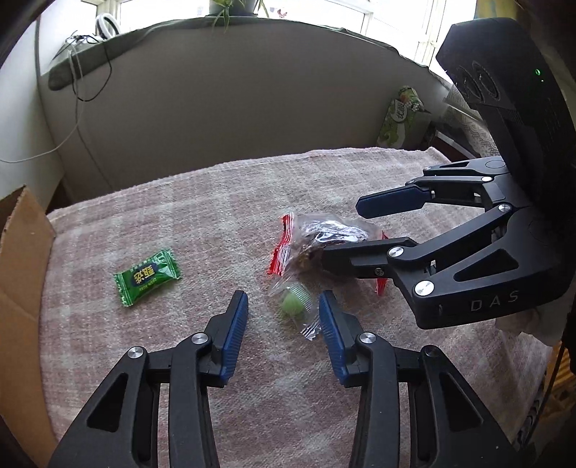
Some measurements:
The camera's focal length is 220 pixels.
measured depth of the surface at x=129, y=315 - 11.0 centimeters
the round pale-green sweet located at x=296, y=307 / the surface at x=250, y=354 distance - 3.9 centimeters
the surface at x=352, y=184 z-depth - 21.7 centimeters
distance the surface at x=292, y=408 to the surface at x=399, y=336 - 8.4 centimeters
greater camera distance (the surface at x=101, y=254, the surface at x=292, y=408) - the surface at x=101, y=254
